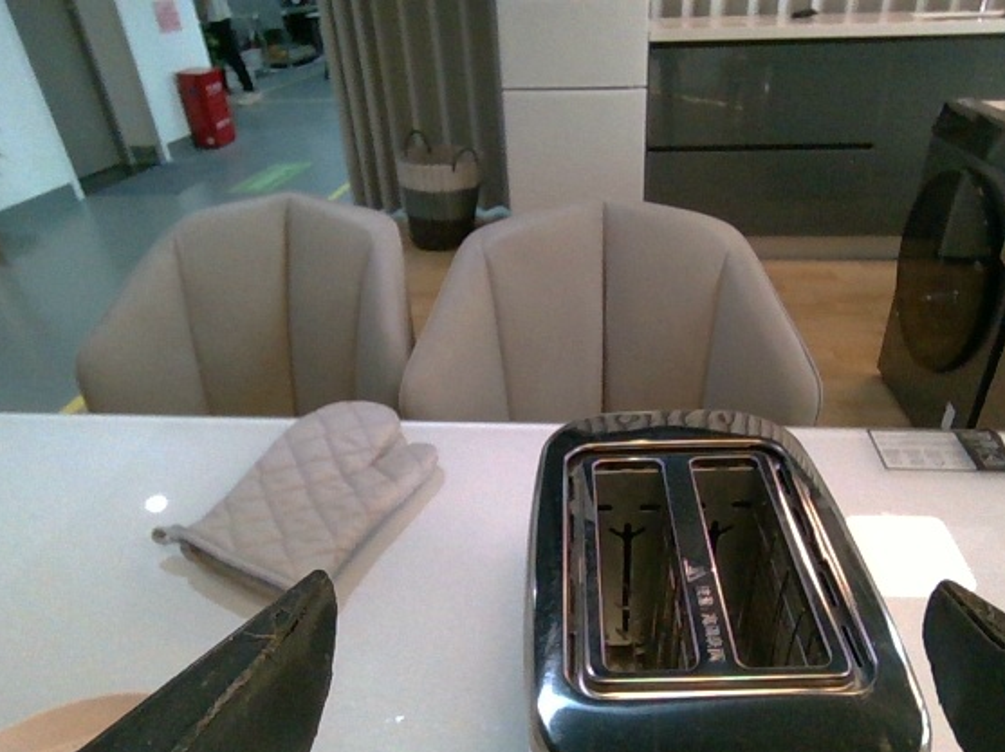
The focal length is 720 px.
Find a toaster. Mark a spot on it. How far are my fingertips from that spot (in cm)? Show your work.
Where the fingertips would meet: at (626, 602), depth ~ 10.0 cm
Toaster: at (715, 733), depth ~ 25.7 cm
Forward = object depth - fingertip depth = 25.7 - 10.0 = 15.7 cm
Right of the fingertips ~ 4.4 cm
Down from the fingertips ~ 8.3 cm
Straight-line distance = sqrt(forward**2 + right**2 + down**2) = sqrt(15.7**2 + 4.4**2 + 8.3**2) = 18.3 cm
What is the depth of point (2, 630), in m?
0.550
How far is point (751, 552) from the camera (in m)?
0.423
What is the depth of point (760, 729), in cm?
25.8
